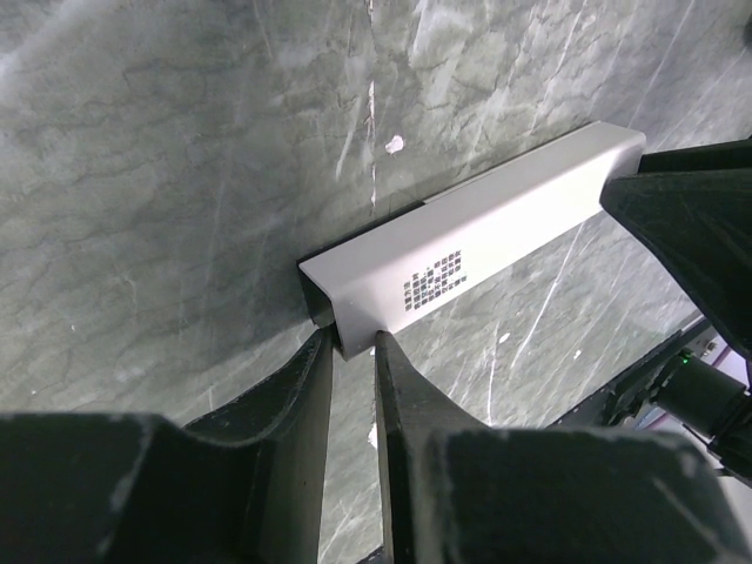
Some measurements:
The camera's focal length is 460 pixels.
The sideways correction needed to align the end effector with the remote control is 3.8 cm right.
